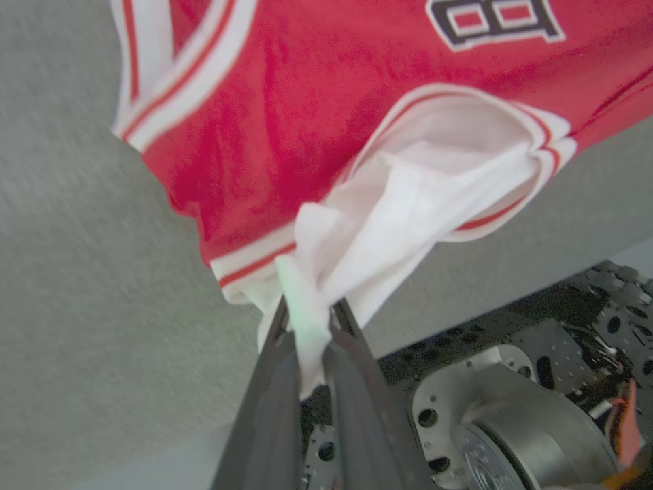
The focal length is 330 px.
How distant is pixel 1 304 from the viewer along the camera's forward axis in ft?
0.538

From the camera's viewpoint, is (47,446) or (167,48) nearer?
(167,48)

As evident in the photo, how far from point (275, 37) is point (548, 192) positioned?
6.53 inches

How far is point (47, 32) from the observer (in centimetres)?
14.3

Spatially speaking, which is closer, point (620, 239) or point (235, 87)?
point (235, 87)

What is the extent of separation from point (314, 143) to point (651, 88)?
0.606 ft

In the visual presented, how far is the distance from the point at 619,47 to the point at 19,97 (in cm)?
30.2

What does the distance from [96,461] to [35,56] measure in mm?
213

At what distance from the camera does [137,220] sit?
6.46 inches

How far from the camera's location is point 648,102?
0.175 meters

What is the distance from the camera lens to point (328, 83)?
0.147m

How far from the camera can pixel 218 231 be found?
0.491ft

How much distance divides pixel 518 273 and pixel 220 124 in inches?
7.11

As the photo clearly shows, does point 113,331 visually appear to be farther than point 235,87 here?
Yes

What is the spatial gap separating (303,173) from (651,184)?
8.25 inches

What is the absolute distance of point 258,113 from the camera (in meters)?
0.143

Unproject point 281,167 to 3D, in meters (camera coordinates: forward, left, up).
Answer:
(0.149, 0.020, 0.035)

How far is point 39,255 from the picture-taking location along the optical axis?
0.162 meters

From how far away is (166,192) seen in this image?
0.489 ft

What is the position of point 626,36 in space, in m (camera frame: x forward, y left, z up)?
(0.168, -0.158, 0.110)

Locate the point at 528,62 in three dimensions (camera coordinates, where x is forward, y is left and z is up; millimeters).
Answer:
(160, -99, 89)
